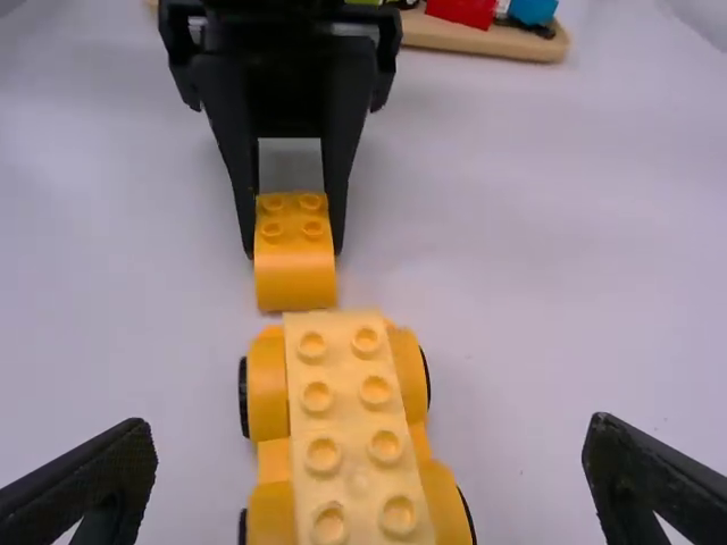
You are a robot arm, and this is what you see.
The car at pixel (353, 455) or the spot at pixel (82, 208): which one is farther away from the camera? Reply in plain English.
the spot at pixel (82, 208)

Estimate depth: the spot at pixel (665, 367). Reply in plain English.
7.5 in from the camera.

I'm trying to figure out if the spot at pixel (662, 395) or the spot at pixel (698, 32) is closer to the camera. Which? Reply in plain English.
Should be the spot at pixel (662, 395).

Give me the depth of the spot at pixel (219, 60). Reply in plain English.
6.7 in.

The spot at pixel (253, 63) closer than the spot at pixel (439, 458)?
No

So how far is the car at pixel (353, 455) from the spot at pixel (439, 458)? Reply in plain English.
Around 2.1 in.

